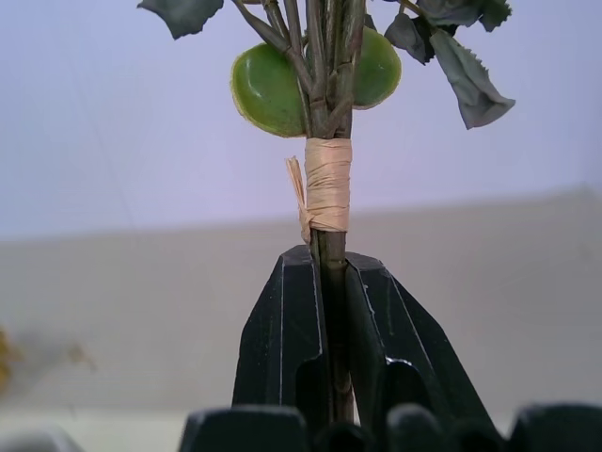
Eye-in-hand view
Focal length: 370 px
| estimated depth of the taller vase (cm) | taller vase not found |
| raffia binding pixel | (326, 184) |
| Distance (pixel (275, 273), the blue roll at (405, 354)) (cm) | blue roll not visible |
